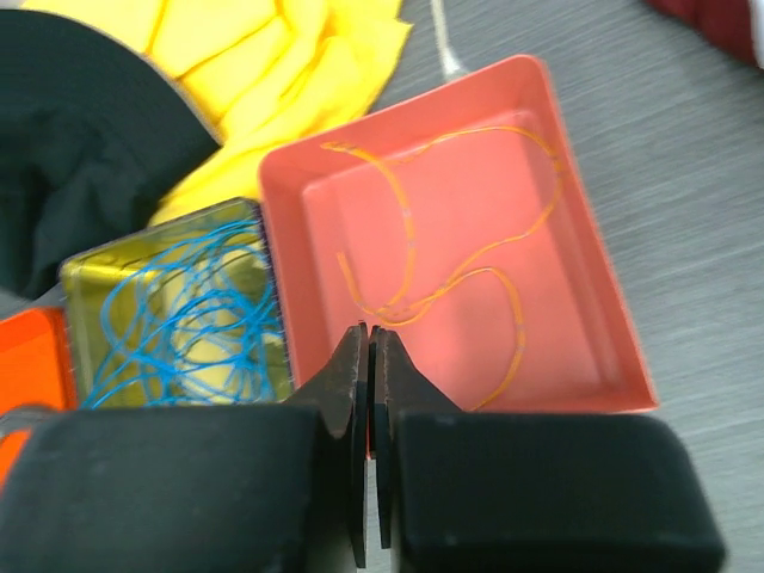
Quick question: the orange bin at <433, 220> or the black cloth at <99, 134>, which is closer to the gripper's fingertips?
The orange bin
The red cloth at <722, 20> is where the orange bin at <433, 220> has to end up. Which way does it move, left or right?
Right
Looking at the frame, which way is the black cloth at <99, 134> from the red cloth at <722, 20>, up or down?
Down
